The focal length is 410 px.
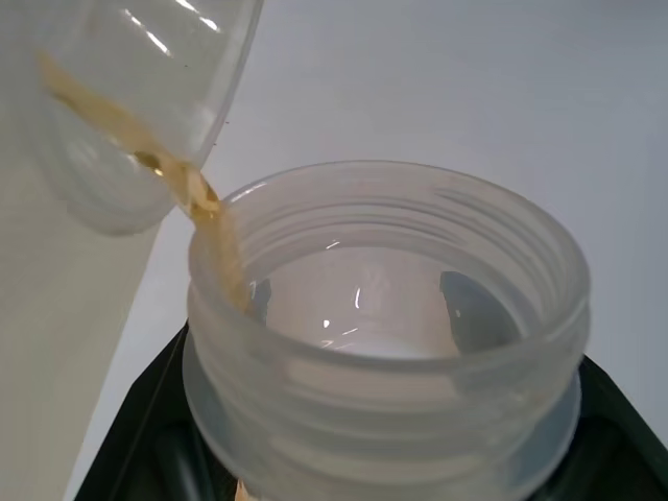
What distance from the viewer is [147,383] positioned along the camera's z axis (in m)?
0.07

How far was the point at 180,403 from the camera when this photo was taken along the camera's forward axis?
0.07m

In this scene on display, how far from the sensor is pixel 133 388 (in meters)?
0.07

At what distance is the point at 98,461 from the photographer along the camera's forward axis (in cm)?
5.9

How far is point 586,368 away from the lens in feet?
0.24
